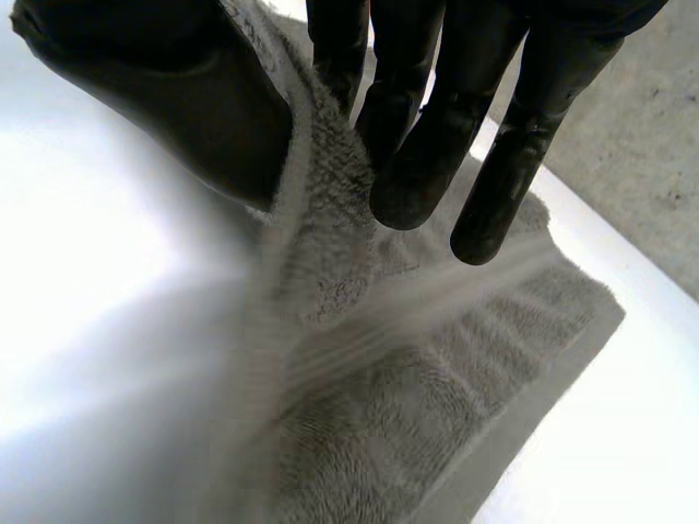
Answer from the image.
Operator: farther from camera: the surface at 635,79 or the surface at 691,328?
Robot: the surface at 635,79
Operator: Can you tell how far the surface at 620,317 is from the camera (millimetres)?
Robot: 392 millimetres
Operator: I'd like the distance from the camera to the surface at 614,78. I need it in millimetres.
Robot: 563 millimetres
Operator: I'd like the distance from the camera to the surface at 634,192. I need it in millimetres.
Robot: 569 millimetres
